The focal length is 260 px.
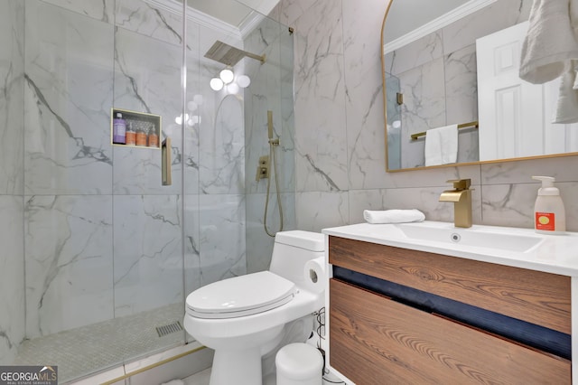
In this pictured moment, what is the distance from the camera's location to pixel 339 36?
1.49m

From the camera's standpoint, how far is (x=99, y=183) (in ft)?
5.24

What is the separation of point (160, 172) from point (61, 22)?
3.22 ft

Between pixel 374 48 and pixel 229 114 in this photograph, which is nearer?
pixel 374 48

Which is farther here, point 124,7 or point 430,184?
point 124,7

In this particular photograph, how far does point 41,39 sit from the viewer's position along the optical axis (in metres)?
1.44

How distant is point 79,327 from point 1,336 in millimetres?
408

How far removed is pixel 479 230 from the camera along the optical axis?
854 millimetres

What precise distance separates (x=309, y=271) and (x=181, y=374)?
91 centimetres

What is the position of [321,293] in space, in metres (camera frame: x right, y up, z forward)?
(0.15, -0.47, 1.22)

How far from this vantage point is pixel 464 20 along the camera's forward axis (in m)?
1.00

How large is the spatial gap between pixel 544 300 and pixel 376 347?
43cm

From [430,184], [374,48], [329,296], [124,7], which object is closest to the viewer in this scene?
[329,296]

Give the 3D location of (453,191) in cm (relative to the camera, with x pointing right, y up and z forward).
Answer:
(58, 0, 92)

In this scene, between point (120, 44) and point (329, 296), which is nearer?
point (329, 296)

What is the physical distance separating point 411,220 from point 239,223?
1.25 m

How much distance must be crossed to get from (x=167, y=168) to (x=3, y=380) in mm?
1198

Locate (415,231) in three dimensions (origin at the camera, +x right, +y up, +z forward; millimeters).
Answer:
(477, -148, 978)

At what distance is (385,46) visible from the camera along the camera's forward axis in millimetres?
1249

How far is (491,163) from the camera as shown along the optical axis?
3.07 ft

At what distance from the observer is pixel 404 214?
1.04 meters

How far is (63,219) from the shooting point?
1492 mm

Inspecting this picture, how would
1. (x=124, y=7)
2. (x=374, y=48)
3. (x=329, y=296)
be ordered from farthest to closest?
(x=124, y=7) > (x=374, y=48) > (x=329, y=296)
